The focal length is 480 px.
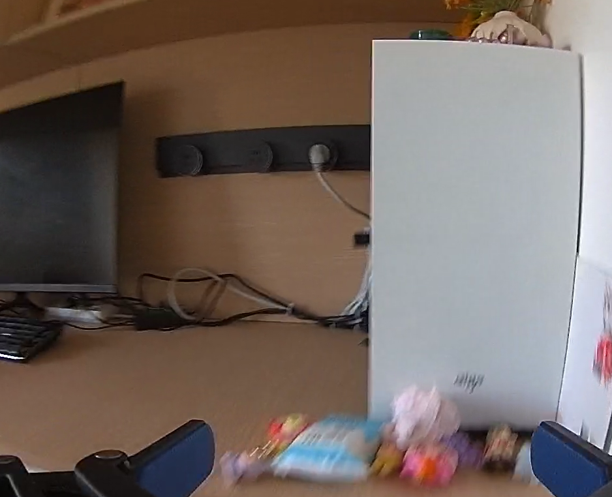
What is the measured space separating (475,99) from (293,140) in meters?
0.507

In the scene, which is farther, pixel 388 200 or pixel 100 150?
pixel 100 150

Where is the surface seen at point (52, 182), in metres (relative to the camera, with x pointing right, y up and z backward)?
(-0.530, 0.147, -0.910)

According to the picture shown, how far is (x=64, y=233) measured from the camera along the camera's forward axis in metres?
0.910

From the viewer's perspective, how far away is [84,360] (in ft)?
2.506

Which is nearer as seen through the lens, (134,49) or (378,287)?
(378,287)

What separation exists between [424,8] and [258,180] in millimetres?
451

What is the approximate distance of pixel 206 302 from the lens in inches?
39.55

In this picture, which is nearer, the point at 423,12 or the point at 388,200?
the point at 388,200

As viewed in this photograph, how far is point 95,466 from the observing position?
0.265ft

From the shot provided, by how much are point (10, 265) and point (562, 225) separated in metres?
1.045

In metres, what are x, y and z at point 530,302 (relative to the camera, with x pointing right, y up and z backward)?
(0.226, -0.052, -0.452)

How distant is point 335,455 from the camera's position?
0.415 m

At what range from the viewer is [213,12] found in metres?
0.782

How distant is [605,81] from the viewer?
348 mm

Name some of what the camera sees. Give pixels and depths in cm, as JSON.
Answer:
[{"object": "dark monitor", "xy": [21, 195], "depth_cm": 92.6}, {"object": "wooden desk", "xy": [136, 383], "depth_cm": 68.1}, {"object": "white computer case", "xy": [471, 226], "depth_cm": 45.8}, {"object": "printed sheet", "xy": [603, 353], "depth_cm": 33.7}]

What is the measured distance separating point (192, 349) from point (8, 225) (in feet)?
1.752

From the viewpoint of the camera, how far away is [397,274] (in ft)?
1.582
